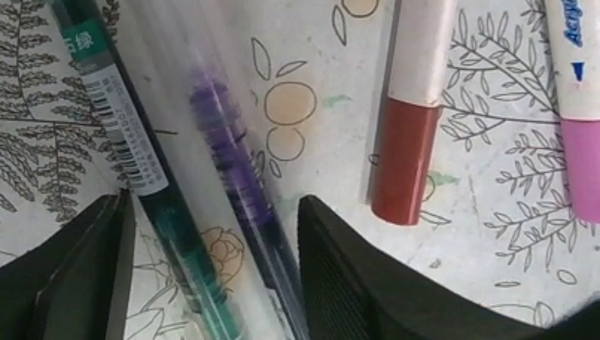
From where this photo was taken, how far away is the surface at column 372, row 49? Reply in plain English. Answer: Maybe 0.155 meters.
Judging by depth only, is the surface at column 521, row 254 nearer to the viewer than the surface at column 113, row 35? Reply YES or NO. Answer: NO.
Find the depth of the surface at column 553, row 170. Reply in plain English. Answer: Around 0.183 meters.
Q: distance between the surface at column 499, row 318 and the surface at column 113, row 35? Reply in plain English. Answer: approx 0.096 meters
